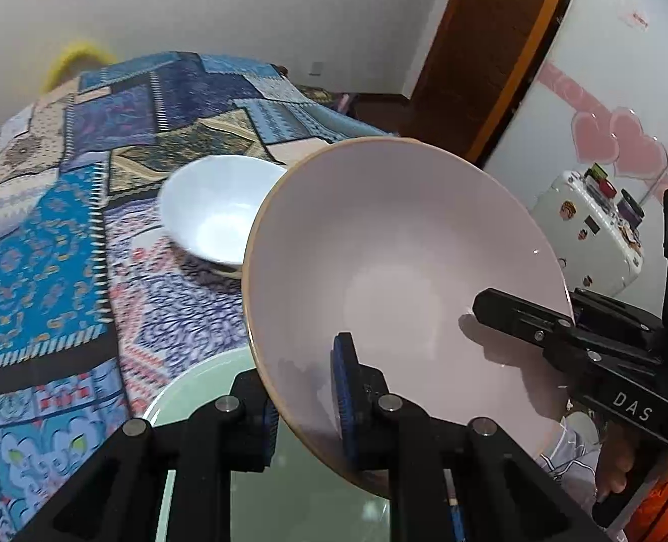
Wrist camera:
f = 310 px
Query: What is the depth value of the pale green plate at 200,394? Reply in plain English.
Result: The pale green plate at 200,394 lies at roughly 6.9in from the camera.
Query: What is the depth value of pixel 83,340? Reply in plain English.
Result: Pixel 83,340 lies at roughly 7.5in from the camera.
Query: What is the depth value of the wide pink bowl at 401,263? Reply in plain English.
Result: The wide pink bowl at 401,263 lies at roughly 6.4in from the camera.
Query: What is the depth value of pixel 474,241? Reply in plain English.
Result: Pixel 474,241 lies at roughly 6.4in from the camera.
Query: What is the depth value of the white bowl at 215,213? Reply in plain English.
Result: The white bowl at 215,213 lies at roughly 11.5in from the camera.
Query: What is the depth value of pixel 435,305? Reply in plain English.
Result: Pixel 435,305 lies at roughly 6.3in from the camera.
